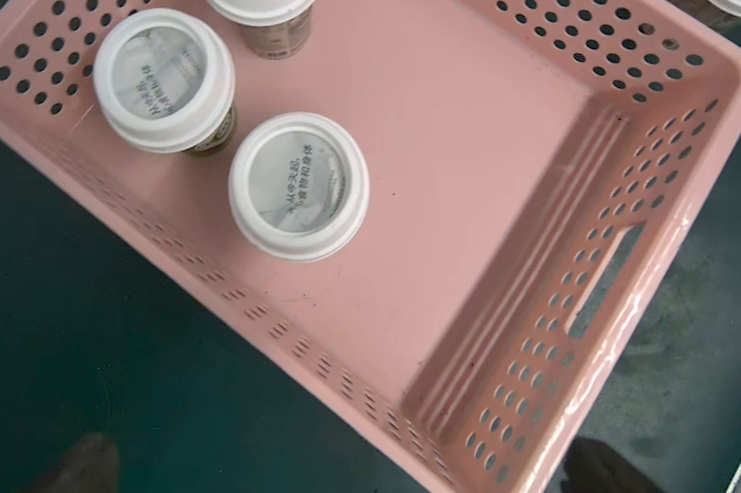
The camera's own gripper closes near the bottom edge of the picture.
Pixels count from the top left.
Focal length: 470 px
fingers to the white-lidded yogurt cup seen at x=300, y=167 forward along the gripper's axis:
15.3 cm
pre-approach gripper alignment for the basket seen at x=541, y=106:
13.2 cm to the right, 0.2 cm up
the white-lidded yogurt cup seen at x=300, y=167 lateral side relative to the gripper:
Left
